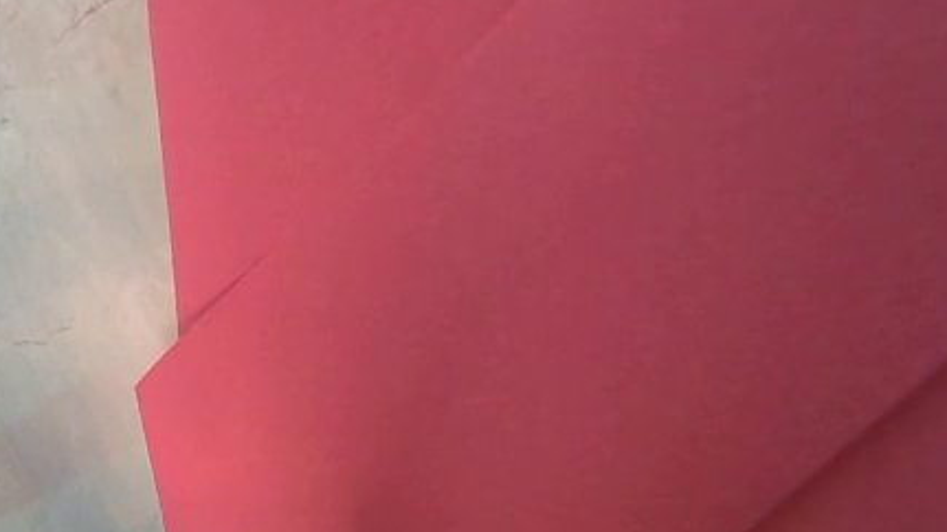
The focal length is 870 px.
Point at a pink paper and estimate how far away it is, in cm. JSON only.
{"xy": [748, 168], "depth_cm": 5.0}
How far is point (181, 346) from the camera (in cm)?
9.5
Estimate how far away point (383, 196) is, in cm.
6.9
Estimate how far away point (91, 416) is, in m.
0.116
